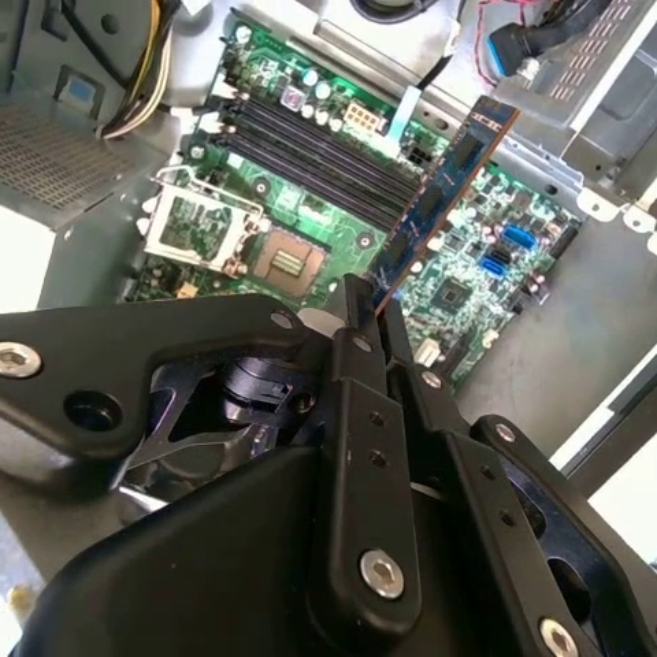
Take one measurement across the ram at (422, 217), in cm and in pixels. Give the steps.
True span ≈ 5.9 cm
Edges: (375, 286), (501, 103)
Span in the image = √((501 − 375)² + (286 − 103)²) = 222 px
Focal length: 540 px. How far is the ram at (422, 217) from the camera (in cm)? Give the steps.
Distance = focal length × true span / span in the image = 540 × 5.9 / 222 = 14.4 cm
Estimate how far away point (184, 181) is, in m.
0.333
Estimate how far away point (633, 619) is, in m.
0.082
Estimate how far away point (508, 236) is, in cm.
35.1
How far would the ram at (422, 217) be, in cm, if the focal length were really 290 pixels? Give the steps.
Distance = focal length × true span / span in the image = 290 × 5.9 / 222 = 7.7 cm
